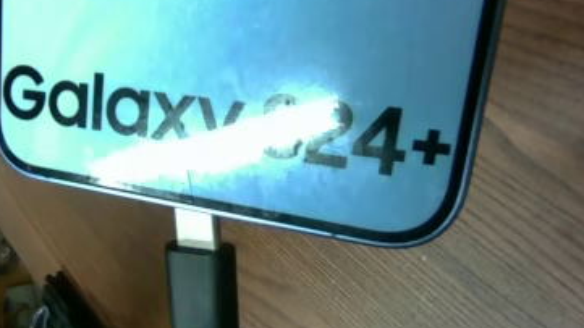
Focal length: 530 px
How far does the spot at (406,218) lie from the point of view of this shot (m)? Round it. 0.07 m.
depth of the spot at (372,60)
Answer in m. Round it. 0.07 m.
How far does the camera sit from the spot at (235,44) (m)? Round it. 0.07 m.
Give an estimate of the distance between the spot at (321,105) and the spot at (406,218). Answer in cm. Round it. 2 cm.
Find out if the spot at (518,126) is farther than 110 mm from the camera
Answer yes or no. Yes.
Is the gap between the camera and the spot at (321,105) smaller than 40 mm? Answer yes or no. No.
